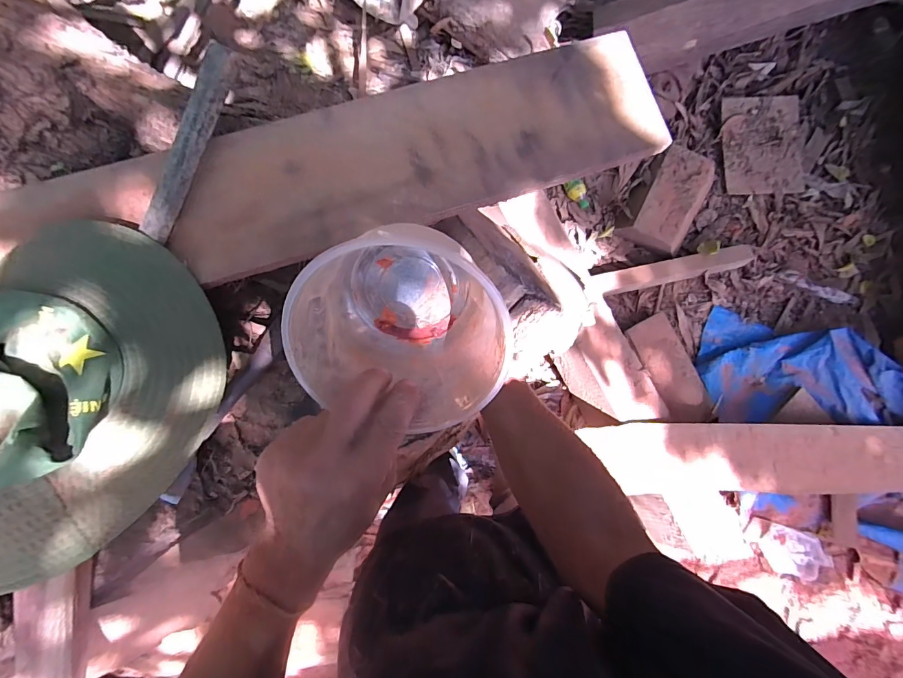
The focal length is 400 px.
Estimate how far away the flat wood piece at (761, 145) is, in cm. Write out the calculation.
Endpoints: (763, 96), (763, 194)
Actual size ~ 35.7 cm
Apparent size = 194 - 96 = 98 px
Depth = focal length * actual size / apparent size = 400 * 35.7 / 98 = 145.7 cm
